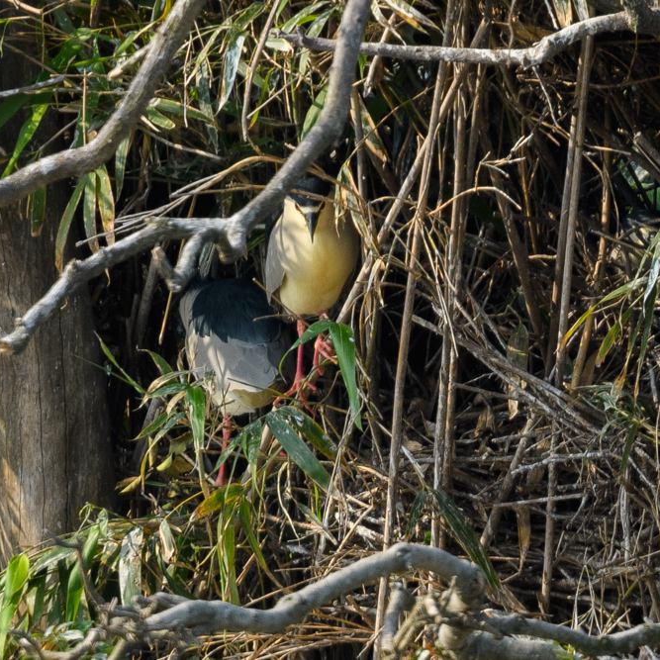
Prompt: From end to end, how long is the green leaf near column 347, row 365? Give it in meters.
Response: 0.23 m.

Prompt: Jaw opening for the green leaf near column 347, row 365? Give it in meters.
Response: 0.04 m.

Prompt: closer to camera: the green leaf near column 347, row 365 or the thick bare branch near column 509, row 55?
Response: The thick bare branch.

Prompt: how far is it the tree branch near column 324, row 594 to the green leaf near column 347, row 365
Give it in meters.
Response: 0.91 m.

